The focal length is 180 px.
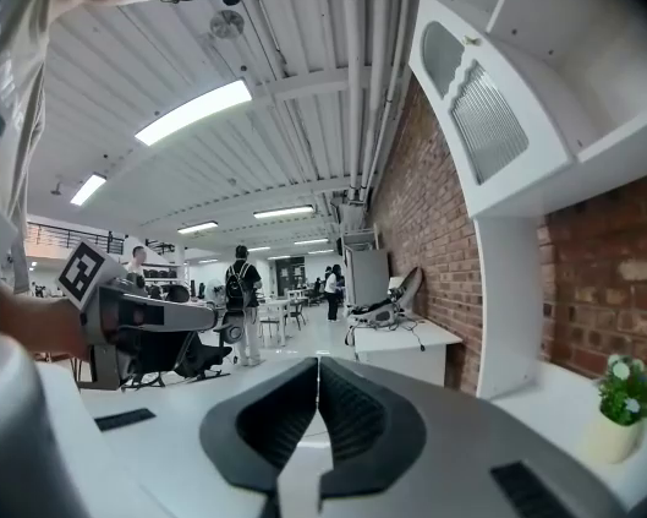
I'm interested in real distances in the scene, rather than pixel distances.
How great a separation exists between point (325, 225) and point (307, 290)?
4.975ft

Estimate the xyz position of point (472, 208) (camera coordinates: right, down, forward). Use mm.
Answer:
(373, -128, 383)

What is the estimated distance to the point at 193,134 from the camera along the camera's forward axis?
1.618 m

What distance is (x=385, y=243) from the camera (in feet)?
8.959

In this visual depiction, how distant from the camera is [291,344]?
9.846 feet

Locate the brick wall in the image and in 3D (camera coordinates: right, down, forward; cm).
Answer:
(437, 223), at (77.5, -24.7, 113.7)

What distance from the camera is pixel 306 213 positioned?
390.7 cm

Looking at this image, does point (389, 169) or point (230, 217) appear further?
point (230, 217)

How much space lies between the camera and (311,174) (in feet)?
9.708

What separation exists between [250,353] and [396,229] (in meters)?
2.528

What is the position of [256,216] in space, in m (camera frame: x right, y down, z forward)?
(-1.351, -0.873, 3.525)

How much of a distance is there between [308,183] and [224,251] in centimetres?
255.8

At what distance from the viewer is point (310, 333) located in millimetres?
3495

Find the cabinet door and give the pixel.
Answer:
(480,101)

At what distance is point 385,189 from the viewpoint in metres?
2.397

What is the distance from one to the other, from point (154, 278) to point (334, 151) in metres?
4.845

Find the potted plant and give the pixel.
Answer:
(623, 409)

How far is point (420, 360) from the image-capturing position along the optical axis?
86.1cm

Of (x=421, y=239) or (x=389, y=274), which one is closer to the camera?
(x=421, y=239)

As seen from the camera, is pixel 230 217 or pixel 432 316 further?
pixel 230 217
